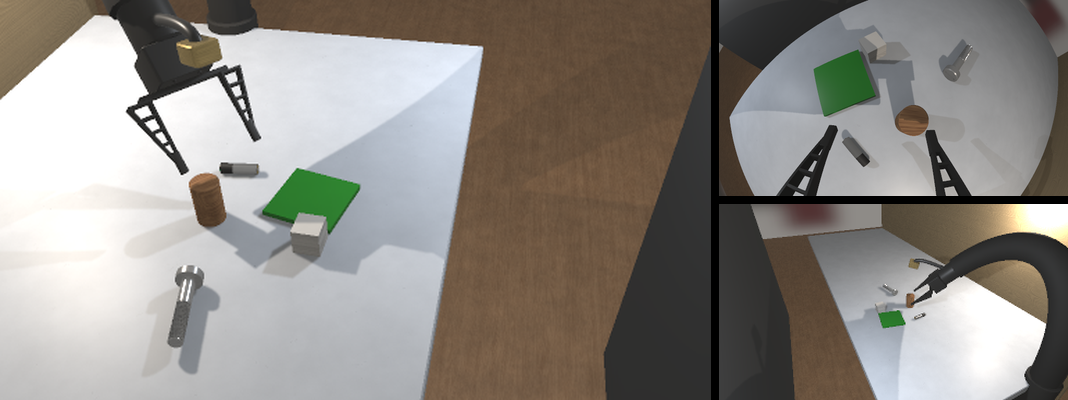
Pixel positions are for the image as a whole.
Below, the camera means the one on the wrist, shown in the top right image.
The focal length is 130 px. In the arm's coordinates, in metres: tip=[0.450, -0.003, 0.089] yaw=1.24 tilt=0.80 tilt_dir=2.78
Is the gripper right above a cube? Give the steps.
Cube: pixel (873, 47)
Where the gripper would land if lowered straight down: (882, 129)
Gap right in the picture ≈ -0.021 m
Gap up in the picture ≈ 0.122 m
Picture right, in the arm's axes = (cos(yaw), sin(yaw)) = (cos(1.24), sin(1.24)) = (0.325, 0.946)
Picture up, in the arm's axes = (-sin(yaw), cos(yaw)) = (-0.946, 0.325)
Move = gap right × picture right + gap up × picture up = -0.021 × (0.325, 0.946) + 0.122 × (-0.946, 0.325) = (-0.122, 0.020) m
Target = tip + move = (0.450, -0.003) + (-0.122, 0.020) = (0.328, 0.017) m
Length of the move = √((-0.122)² + 0.020²) = 0.124 m
Lined up (within 0.02 m)? 0.124 ≥ 0.02, so no
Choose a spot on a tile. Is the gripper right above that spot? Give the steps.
Tile: pixel (843, 83)
Where the gripper would land if lowered straight down: (882, 129)
Gap right in the picture ≈ -0.068 m
Gap up in the picture ≈ 0.069 m
Picture right, in the arm's axes = (cos(yaw), sin(yaw)) = (cos(1.24), sin(1.24)) = (0.325, 0.946)
Picture up, in the arm's axes = (-sin(yaw), cos(yaw)) = (-0.946, 0.325)
Move = gap right × picture right + gap up × picture up = -0.068 × (0.325, 0.946) + 0.069 × (-0.946, 0.325) = (-0.087, -0.042) m
Target = tip + move = (0.450, -0.003) + (-0.087, -0.042) = (0.363, -0.045) m
Length of the move = √((-0.087)² + (-0.042)²) = 0.097 m
Lined up (within 0.02 m)? 0.097 ≥ 0.02, so no
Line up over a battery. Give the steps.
Battery: pixel (856, 152)
Where the gripper would land if lowered straight down: (882, 129)
Gap right in the picture ≈ -0.036 m
Gap up in the picture ≈ -0.037 m
Picture right, in the arm's axes = (cos(yaw), sin(yaw)) = (cos(1.24), sin(1.24)) = (0.325, 0.946)
Picture up, in the arm's axes = (-sin(yaw), cos(yaw)) = (-0.946, 0.325)
Move = gap right × picture right + gap up × picture up = -0.036 × (0.325, 0.946) + (-0.037) × (-0.946, 0.325) = (0.023, -0.046) m
Target = tip + move = (0.450, -0.003) + (0.023, -0.046) = (0.473, -0.049) m
Length of the move = √(0.023² + (-0.046)²) = 0.051 m
Lined up before moving (within 0.02 m)? 0.051 ≥ 0.02, so no
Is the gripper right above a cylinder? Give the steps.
Cylinder: pixel (912, 120)
Where the gripper would land if lowered straight down: (882, 129)
Gap right in the picture ≈ 0.035 m
Gap up in the picture ≈ 0.013 m
Picture right, in the arm's axes = (cos(yaw), sin(yaw)) = (cos(1.24), sin(1.24)) = (0.325, 0.946)
Picture up, in the arm's axes = (-sin(yaw), cos(yaw)) = (-0.946, 0.325)
Move = gap right × picture right + gap up × picture up = 0.035 × (0.325, 0.946) + 0.013 × (-0.946, 0.325) = (-0.001, 0.037) m
Target = tip + move = (0.450, -0.003) + (-0.001, 0.037) = (0.449, 0.034) m
Length of the move = √((-0.001)² + 0.037²) = 0.037 m
Lined up (within 0.02 m)? 0.037 ≥ 0.02, so no
